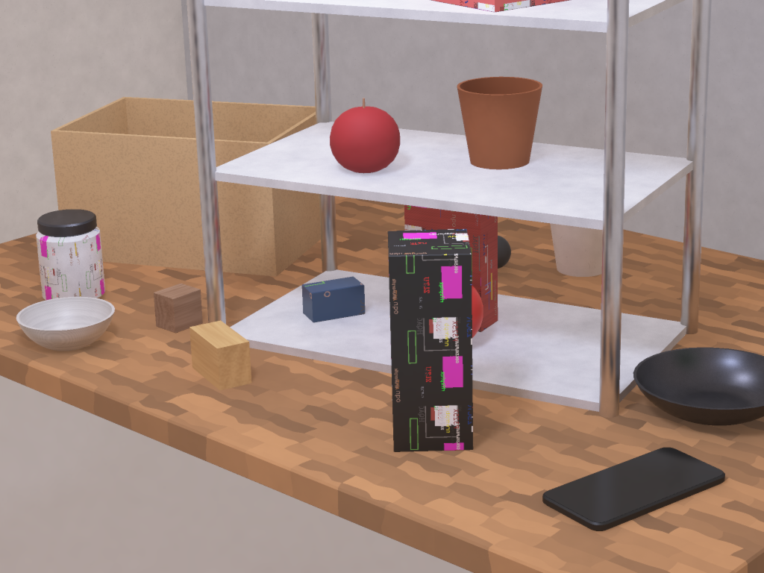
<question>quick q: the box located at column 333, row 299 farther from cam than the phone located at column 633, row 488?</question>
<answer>Yes</answer>
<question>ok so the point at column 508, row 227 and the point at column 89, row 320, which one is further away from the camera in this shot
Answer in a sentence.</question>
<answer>The point at column 508, row 227 is further away.</answer>
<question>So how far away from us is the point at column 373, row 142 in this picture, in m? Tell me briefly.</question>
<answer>Around 1.65 meters.</answer>
